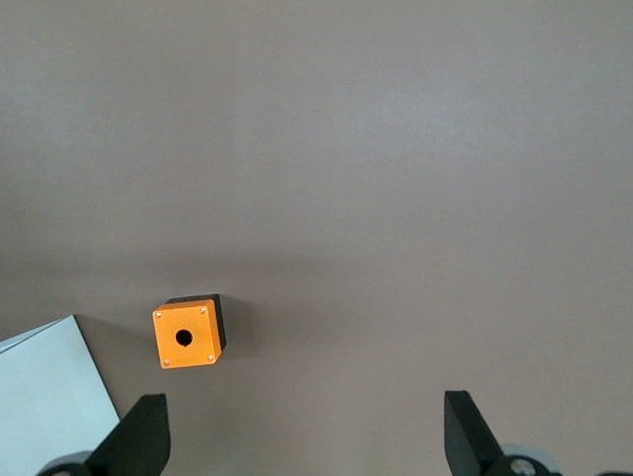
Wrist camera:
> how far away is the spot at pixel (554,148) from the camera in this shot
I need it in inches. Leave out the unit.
24.0
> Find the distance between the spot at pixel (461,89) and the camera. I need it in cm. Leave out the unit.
60.6
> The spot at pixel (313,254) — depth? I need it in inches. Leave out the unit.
25.6
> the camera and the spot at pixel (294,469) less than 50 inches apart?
yes
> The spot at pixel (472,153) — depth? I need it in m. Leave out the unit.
0.618
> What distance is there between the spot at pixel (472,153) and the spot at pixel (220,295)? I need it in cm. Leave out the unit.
39.7
